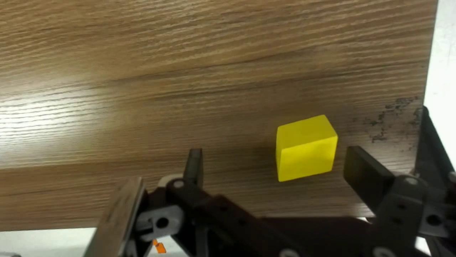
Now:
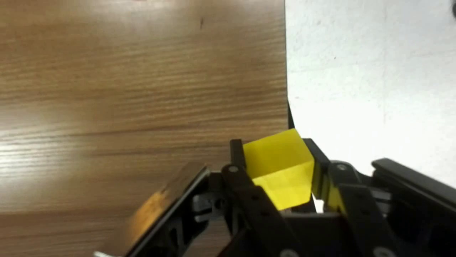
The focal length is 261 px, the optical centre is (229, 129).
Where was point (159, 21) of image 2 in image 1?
out of view
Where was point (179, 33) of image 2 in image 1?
out of view
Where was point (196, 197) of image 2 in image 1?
on the gripper
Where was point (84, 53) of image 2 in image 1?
out of view
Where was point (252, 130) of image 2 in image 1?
[382, 53]
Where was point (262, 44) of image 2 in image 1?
out of view
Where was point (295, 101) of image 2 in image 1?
hidden
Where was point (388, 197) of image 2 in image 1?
on the gripper
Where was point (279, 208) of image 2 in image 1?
moved
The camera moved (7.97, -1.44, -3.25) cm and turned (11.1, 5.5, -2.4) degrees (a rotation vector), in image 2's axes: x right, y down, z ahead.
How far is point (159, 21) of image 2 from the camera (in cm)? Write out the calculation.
In image 1: out of view, so can't triangulate
Depth ~ 23.3 cm
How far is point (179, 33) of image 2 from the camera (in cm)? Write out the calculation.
In image 1: out of view, so can't triangulate
Depth ~ 23.5 cm
